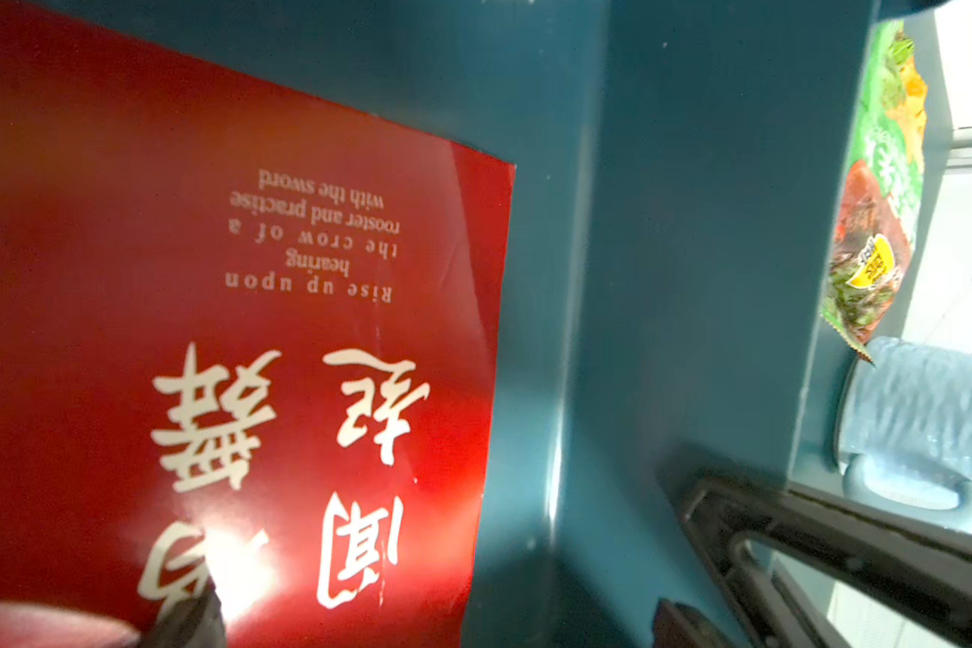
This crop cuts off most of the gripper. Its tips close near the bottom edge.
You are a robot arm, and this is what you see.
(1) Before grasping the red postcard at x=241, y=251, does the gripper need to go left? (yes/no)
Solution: yes
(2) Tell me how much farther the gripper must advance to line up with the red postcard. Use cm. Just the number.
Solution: 2.3
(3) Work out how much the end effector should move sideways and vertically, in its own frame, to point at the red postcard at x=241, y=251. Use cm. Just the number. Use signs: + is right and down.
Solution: -3.4, -6.3
